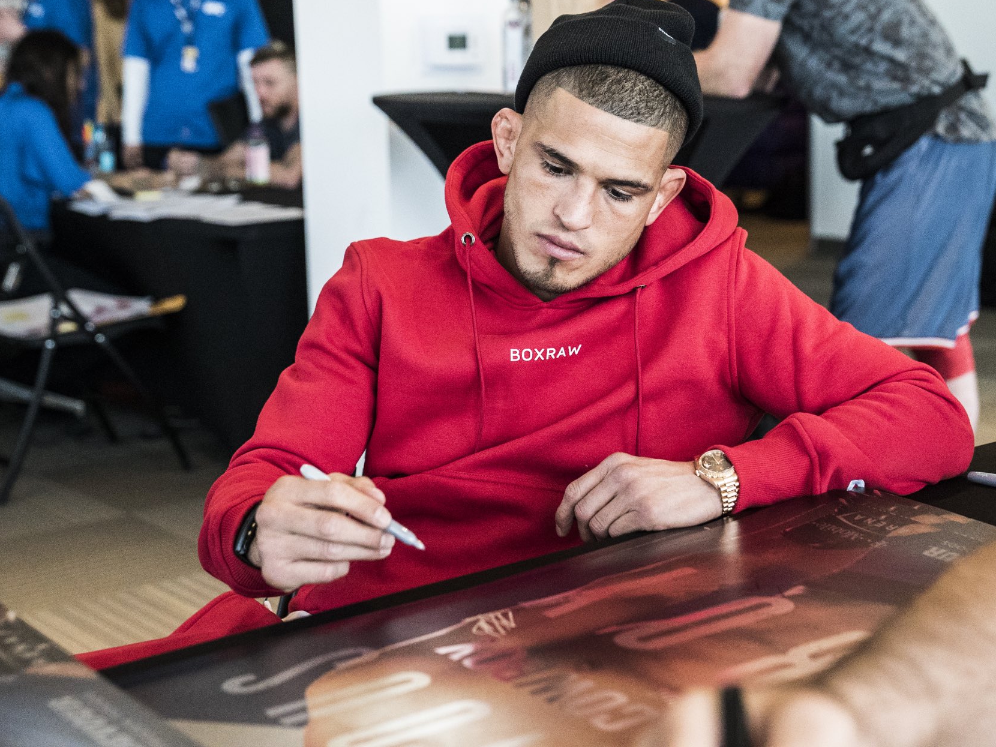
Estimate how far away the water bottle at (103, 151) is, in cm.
519.1
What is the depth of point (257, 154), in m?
4.16
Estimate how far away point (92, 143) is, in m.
5.17
